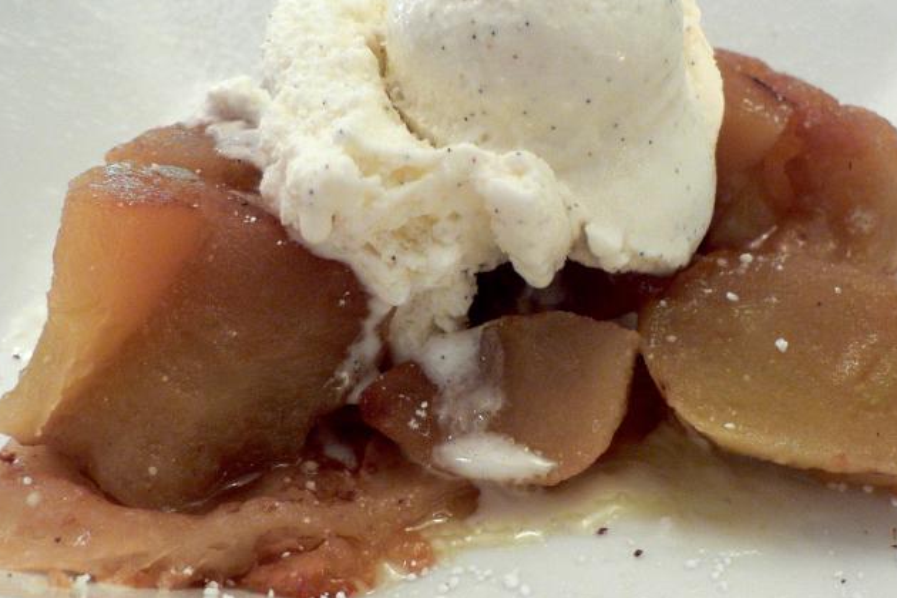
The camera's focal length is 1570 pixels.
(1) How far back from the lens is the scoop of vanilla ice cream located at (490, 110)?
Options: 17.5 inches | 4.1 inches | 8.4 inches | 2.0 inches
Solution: 8.4 inches
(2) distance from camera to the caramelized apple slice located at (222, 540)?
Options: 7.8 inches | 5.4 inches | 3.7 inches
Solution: 7.8 inches
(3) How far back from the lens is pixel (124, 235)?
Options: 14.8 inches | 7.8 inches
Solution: 7.8 inches
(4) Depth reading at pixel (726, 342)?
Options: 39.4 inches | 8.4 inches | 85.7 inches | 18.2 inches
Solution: 8.4 inches
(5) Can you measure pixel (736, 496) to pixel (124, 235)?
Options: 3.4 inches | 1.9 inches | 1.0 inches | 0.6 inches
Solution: 3.4 inches
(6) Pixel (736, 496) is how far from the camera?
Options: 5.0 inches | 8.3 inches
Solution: 8.3 inches
